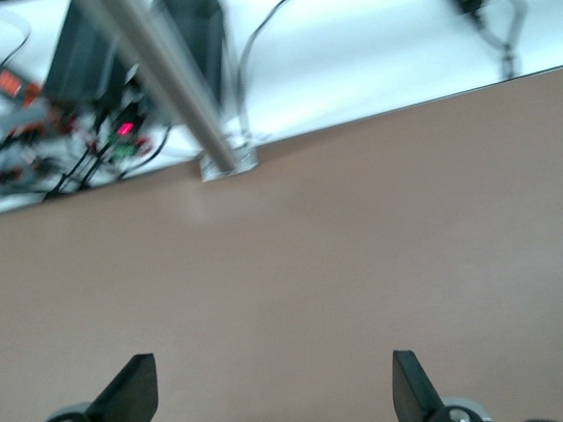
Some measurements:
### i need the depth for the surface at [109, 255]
62.1 centimeters.

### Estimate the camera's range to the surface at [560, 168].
53.6 centimeters.

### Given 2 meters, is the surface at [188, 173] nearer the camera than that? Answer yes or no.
Yes.

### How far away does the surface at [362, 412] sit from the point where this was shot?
48.1 centimeters.

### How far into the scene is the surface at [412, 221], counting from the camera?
55.1 centimeters.

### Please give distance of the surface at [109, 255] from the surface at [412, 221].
45.2 centimeters.

